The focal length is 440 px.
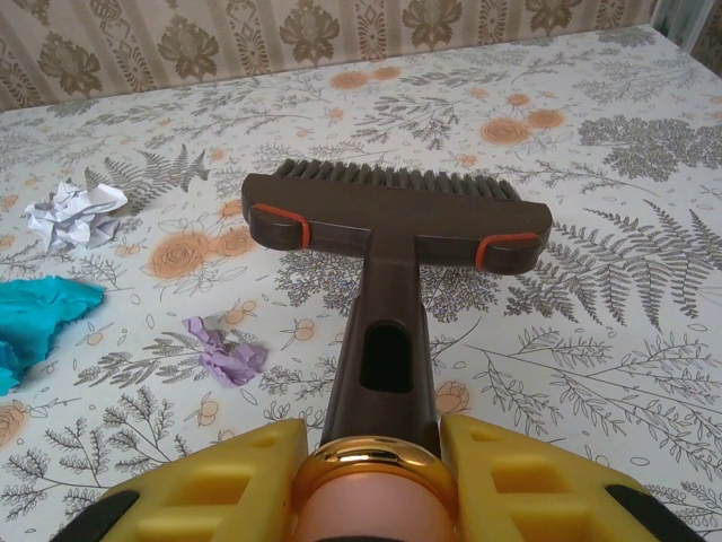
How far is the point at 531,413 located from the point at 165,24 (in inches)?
20.88

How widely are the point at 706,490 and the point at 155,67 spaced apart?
613 millimetres

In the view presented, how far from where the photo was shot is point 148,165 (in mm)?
396

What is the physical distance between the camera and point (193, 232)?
13.05 inches

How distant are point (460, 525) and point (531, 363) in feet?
0.610

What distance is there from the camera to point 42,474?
0.222 m

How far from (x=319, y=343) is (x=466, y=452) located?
0.621 feet

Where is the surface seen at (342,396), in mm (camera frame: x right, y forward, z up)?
(-5, 94, -27)

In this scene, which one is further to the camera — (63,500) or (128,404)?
(128,404)

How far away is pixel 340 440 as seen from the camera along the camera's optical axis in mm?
79

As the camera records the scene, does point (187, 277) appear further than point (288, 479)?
Yes

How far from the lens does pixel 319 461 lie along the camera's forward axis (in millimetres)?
76

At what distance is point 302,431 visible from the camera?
0.089 m

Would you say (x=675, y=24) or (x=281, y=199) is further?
(x=675, y=24)

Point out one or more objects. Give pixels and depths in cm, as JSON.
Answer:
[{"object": "lilac wad", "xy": [222, 355], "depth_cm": 24.2}, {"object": "teal wad", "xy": [34, 316], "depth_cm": 27.2}, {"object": "dark brown bristle brush", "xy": [395, 209], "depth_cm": 19.4}]

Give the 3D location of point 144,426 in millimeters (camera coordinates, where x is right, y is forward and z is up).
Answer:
(-117, 234, -83)

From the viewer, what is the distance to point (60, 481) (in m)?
0.219

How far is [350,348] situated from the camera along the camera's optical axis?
0.360 feet
